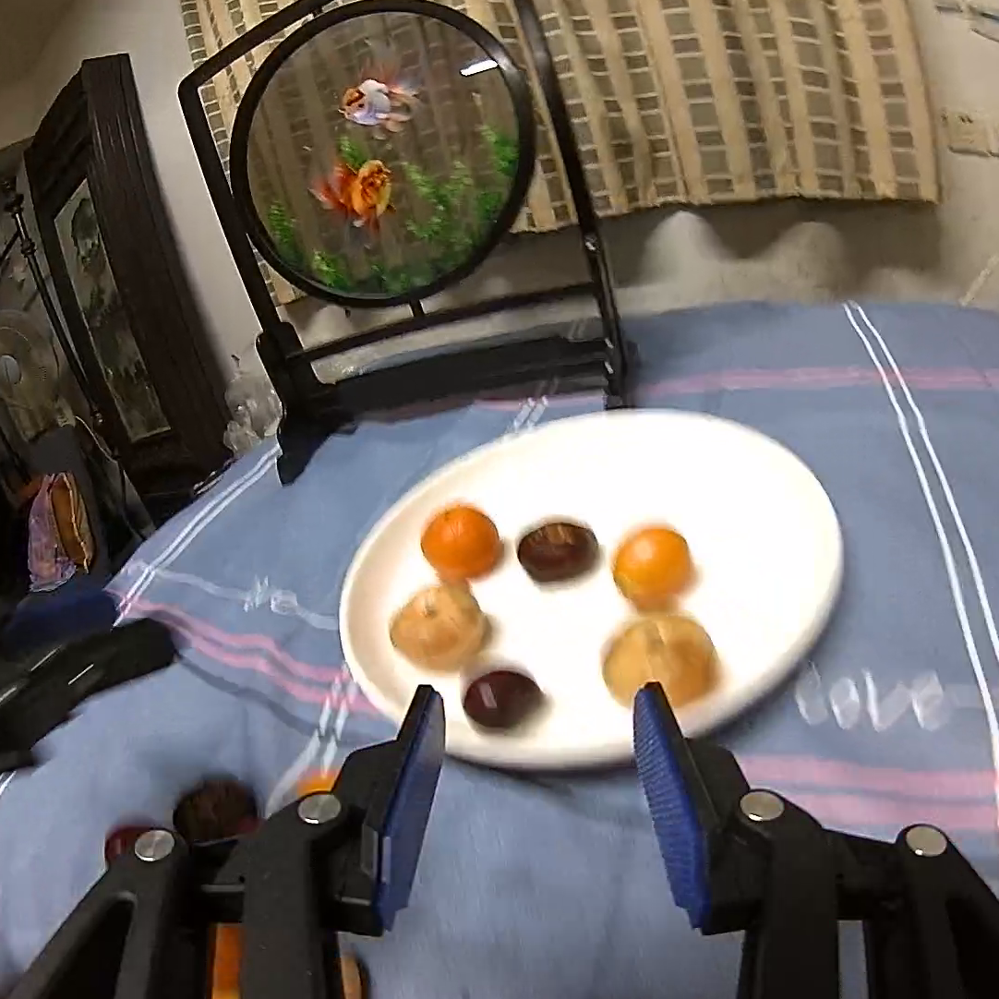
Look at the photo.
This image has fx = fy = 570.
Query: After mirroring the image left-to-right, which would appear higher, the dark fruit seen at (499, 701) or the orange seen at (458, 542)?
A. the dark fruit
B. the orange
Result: B.
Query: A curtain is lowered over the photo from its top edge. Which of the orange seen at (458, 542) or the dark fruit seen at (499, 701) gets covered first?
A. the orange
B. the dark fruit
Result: A.
